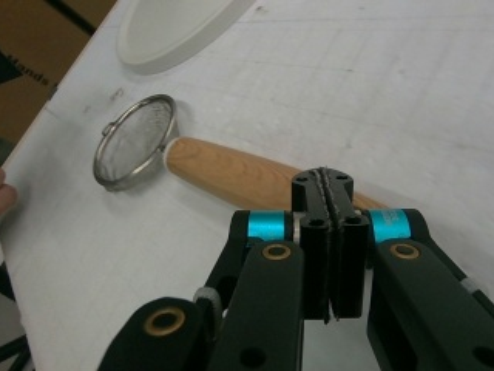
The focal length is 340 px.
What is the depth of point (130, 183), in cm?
20.9
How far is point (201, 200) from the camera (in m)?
0.17
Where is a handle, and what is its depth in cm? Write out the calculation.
Position in the image: (226, 169)
Opposite edges: (221, 196), (237, 151)
Size in the image = sqrt((237 - 221)^2 + (196 - 151)^2) = 48 px
Actual size ≈ 2.1 cm
Distance from the camera = focal length * actual size / size in the image = 340 * 2.1 / 48 = 14.9 cm
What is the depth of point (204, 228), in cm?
16.2
